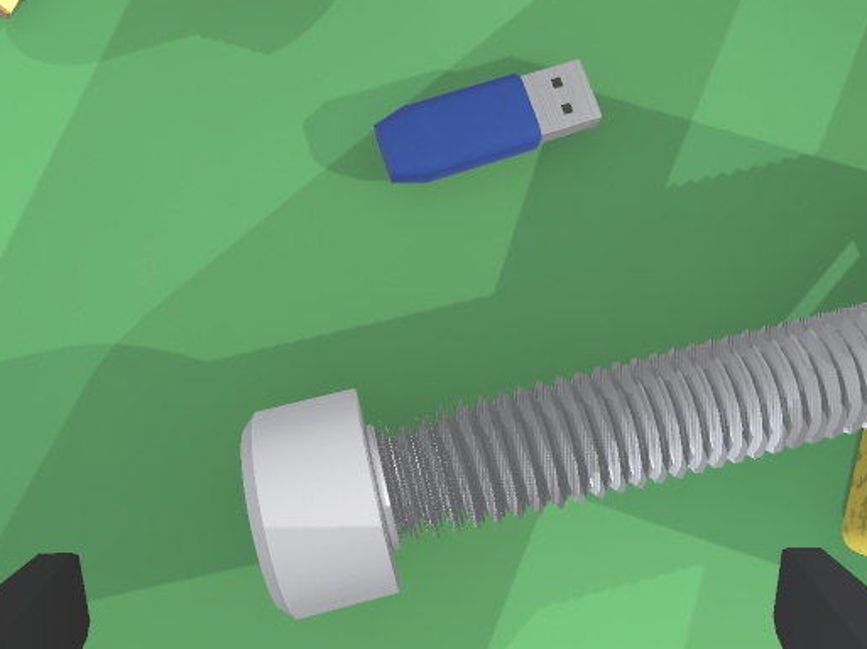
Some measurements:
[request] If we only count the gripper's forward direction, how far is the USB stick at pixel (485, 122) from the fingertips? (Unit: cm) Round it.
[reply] Approx. 6 centimeters.
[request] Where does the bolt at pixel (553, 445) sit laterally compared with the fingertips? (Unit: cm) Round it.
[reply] Right 2 centimeters.
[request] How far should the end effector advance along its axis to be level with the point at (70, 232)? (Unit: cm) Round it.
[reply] Approx. 5 centimeters.
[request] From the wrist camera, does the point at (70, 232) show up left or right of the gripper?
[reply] Left.
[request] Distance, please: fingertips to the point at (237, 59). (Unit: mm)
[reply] Approx. 101 millimeters.
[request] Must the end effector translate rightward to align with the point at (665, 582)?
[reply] Yes.
